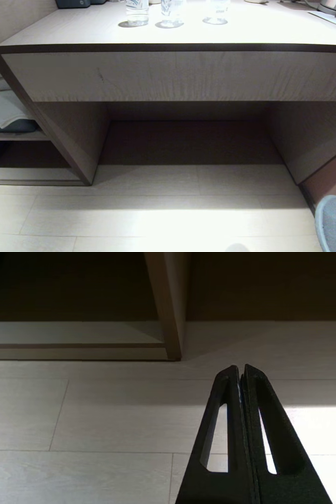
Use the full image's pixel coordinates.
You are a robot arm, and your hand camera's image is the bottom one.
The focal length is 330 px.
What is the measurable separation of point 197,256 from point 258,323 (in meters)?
0.331

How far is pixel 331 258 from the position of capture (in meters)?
0.979

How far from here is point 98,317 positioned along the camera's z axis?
86.9 centimetres

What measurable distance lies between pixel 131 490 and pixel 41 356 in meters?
0.428

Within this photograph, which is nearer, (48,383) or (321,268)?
(48,383)

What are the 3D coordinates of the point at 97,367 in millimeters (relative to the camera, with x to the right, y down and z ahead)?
(-176, -26, 882)

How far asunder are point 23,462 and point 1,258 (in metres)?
0.630

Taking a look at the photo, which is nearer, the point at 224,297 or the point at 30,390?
the point at 30,390

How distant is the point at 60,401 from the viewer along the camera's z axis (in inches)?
33.22

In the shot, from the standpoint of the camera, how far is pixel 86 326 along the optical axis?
2.815 feet

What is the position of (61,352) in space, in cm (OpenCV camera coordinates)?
(-26.3, -6.4, 87.1)

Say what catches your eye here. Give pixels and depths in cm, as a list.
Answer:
- pale plank floor (39, 431): 80.8 cm

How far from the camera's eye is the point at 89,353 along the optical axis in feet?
2.829

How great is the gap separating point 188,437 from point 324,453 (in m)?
0.303

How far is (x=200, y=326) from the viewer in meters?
0.908

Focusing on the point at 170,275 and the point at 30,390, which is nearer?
the point at 170,275

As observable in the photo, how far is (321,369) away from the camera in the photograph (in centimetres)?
77.9

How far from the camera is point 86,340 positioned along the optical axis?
0.835 meters
